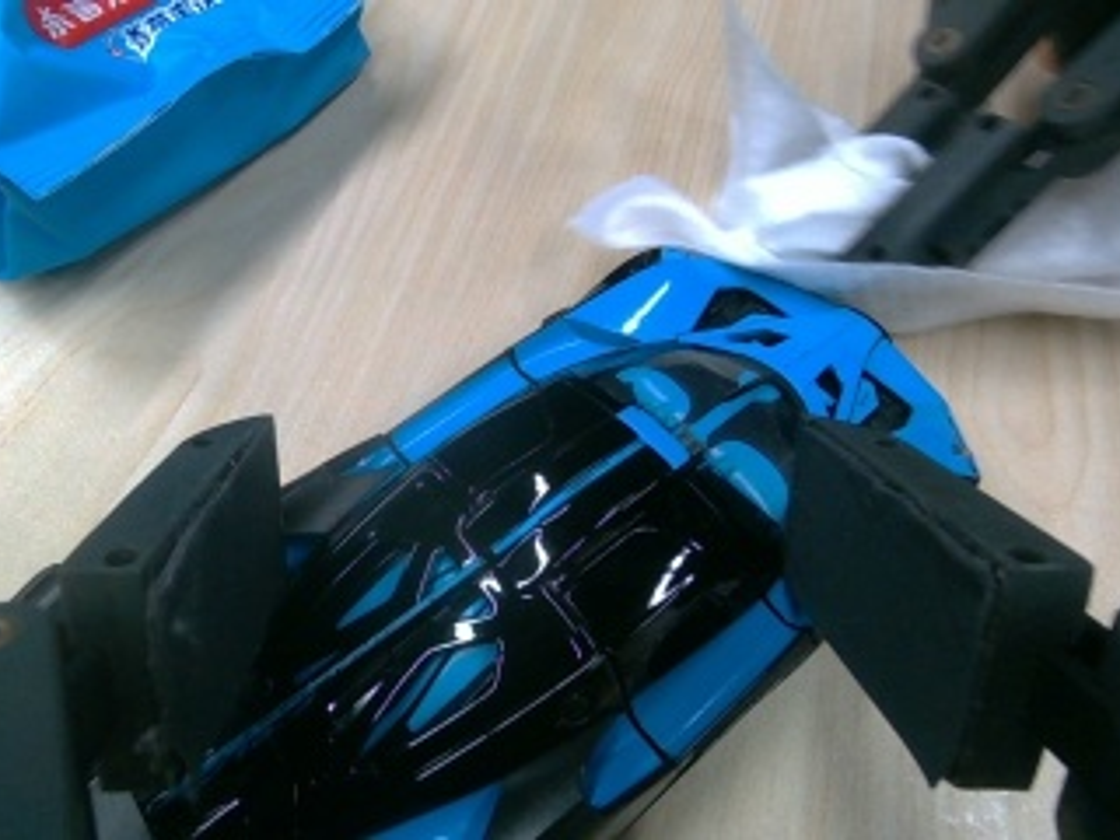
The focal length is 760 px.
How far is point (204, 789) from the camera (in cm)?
7.5
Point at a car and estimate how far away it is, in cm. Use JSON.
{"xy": [537, 624], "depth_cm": 9.3}
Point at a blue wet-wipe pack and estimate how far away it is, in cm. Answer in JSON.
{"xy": [43, 113], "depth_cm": 13.5}
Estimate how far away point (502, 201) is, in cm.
18.4
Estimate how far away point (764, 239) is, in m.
0.15
